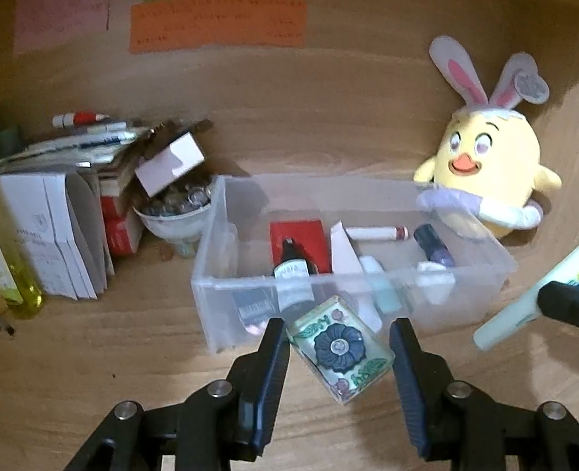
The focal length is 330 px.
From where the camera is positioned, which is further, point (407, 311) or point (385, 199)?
point (385, 199)

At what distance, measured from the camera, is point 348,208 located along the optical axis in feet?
1.20

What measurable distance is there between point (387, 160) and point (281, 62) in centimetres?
20.7

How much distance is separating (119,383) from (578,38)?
62.1 centimetres

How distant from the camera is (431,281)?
224 mm

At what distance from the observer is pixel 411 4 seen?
321mm

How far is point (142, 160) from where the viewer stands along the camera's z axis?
0.32 m

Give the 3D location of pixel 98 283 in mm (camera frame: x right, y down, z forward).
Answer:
(-197, 46, 287)

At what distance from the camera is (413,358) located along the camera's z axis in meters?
0.09

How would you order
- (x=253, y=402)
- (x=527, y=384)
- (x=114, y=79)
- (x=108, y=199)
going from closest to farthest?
(x=253, y=402) → (x=527, y=384) → (x=108, y=199) → (x=114, y=79)

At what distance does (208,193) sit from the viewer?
0.35 m

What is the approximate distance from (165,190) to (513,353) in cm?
38.8

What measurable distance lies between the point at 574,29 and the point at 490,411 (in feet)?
1.56

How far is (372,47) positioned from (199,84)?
0.22 metres

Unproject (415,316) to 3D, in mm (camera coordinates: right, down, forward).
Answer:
(104, 68, 250)

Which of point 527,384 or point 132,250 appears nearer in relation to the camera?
point 527,384

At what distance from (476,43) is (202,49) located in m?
0.37

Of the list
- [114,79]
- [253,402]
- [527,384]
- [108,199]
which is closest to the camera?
[253,402]

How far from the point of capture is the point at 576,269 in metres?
0.11

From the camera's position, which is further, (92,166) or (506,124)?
(506,124)

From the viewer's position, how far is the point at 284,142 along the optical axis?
1.340 feet

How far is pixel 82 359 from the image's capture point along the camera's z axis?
22.7cm

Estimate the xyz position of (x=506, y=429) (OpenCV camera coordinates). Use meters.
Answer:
(0.052, 0.049, 0.056)
